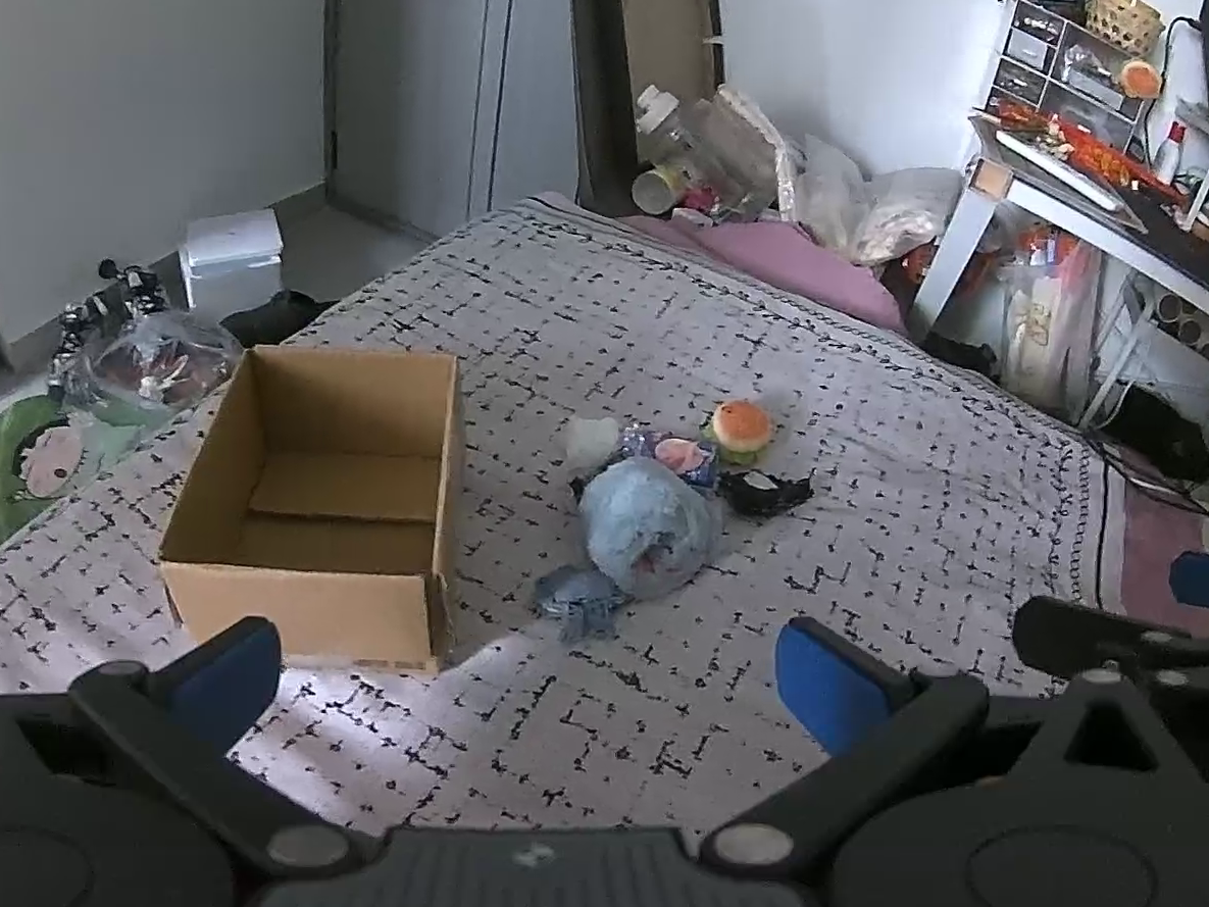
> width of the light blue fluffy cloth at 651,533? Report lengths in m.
about 0.09 metres
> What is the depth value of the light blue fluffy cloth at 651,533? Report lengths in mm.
about 440 millimetres
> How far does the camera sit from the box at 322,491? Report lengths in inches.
about 20 inches
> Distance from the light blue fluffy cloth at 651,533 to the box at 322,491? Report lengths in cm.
about 23 centimetres
